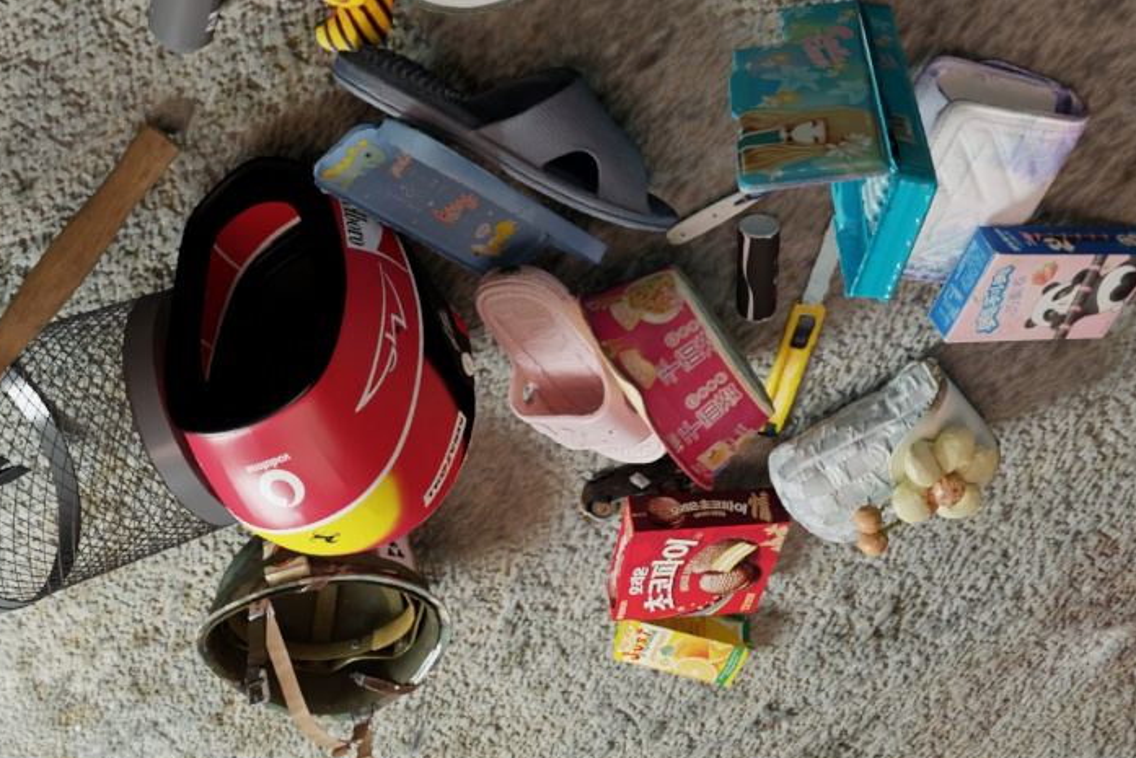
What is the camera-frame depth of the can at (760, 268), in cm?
114.1
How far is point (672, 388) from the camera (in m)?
1.09
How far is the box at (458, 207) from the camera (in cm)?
106.8
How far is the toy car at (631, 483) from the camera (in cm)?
128.9
